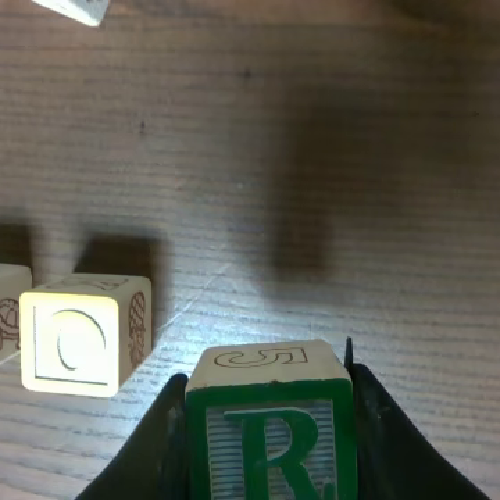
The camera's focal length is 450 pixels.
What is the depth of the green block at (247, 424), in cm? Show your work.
True size ≈ 2.8 cm
Edge pixels: (187, 428), (352, 419)
Size in pixels = √((352 − 187)² + (428 − 419)²) = 165 px
Depth = focal length × true size ÷ size in pixels = 450 × 2.8 ÷ 165 = 7.6 cm
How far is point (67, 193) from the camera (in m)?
0.154
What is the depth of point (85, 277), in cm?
14.8
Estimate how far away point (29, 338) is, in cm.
12.9
